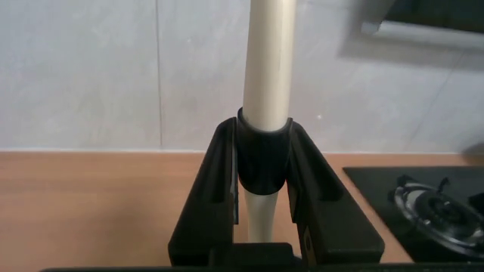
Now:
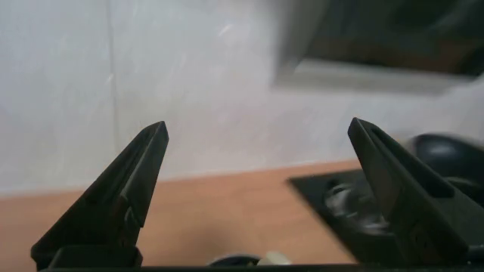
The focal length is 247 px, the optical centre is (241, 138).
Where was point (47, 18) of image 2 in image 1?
out of view
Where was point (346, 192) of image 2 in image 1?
[420, 193]
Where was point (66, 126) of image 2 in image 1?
[113, 89]
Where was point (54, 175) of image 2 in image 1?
[102, 139]
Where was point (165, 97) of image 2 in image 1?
[213, 63]
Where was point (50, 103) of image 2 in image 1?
[97, 63]
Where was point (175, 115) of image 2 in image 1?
[223, 84]
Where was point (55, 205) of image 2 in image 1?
[99, 168]
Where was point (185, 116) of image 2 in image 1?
[234, 87]
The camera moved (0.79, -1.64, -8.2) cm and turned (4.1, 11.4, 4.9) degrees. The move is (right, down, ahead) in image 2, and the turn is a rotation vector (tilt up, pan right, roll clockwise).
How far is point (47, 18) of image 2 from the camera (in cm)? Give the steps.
In image 1: out of view, so can't triangulate
Depth by eye ~ 47.3 cm
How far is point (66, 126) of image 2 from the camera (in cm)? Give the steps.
In image 1: (113, 89)
Lens distortion: small
Corrected for the turn = (113, 89) rotated by (-4.1, -11.4, -4.9) degrees = (41, 116)
Disparity in x = 41 - 66 = -25 px
Pixels from centre = 41 - 241 = -200 px
Depth = (focal length * move right - pixels from centre * move ahead) / disparity = (247 * 0.79 - (-200) * (-8.2)) / (-25) = (195.13 - 1640) / (-25) = -1444.87 / (-25) = 57.8 cm
